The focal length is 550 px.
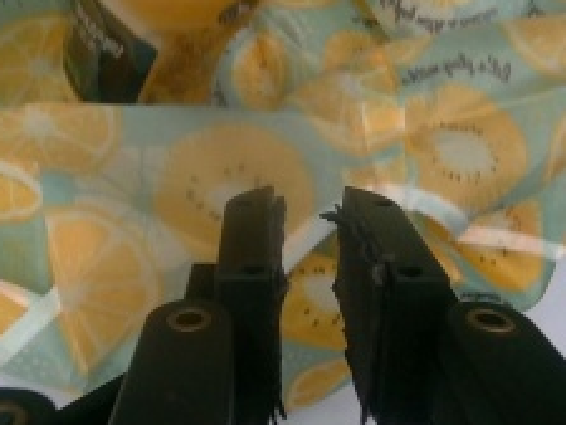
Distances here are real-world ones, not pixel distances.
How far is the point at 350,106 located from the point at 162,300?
0.280 ft

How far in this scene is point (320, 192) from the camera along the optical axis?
0.561 feet

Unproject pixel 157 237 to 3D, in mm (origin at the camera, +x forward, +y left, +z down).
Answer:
(152, 36, 7)

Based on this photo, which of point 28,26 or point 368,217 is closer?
point 368,217

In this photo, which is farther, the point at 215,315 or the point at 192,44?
the point at 192,44

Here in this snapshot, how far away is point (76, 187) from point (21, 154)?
29 mm

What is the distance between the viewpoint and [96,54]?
155mm

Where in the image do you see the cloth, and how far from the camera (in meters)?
[426,137], 0.182 meters

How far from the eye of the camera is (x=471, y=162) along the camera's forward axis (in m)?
0.181

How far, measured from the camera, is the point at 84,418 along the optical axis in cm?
6.4

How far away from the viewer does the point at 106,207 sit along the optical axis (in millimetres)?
150

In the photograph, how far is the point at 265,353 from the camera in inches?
3.11

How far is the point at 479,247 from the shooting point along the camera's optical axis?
21.5 cm

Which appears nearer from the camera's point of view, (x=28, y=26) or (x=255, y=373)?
(x=255, y=373)

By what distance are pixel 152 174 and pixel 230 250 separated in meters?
0.085

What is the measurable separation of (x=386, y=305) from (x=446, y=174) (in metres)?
0.109

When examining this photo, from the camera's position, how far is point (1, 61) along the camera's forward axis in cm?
19.4

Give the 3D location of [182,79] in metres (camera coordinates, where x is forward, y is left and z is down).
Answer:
(0.159, 0.030, -0.039)
